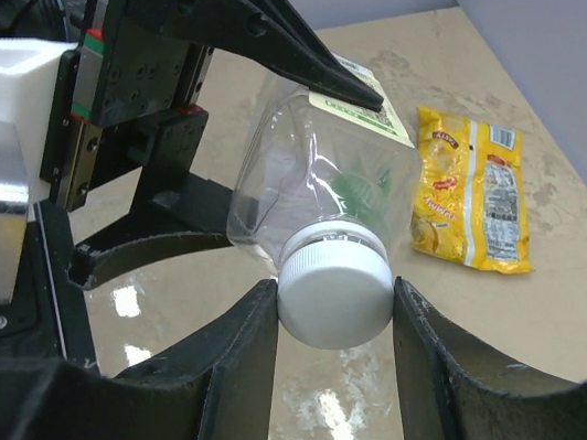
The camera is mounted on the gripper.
Image-space vertical direction of the white cap at pixel (x=334, y=293) relative to the bottle at pixel (x=332, y=169): up or down?

down

is the white cap at pixel (x=334, y=293) more than 0.08 meters across
Answer yes or no.

no

Relative to the yellow packet at pixel (x=469, y=220), is the white cap at pixel (x=334, y=293) on the left or the right in the image?

left

Left or right: which way does the bottle at pixel (x=332, y=169) travel to reach the yellow packet at pixel (x=469, y=220) in this shot?

right

in the photo, does the white cap at pixel (x=334, y=293) have to go down or up to get to the yellow packet at pixel (x=469, y=220)?

up

If the yellow packet at pixel (x=469, y=220) stays put, does the bottle at pixel (x=332, y=169) need a nudge closer to the camera or farther from the camera to meet it?

farther

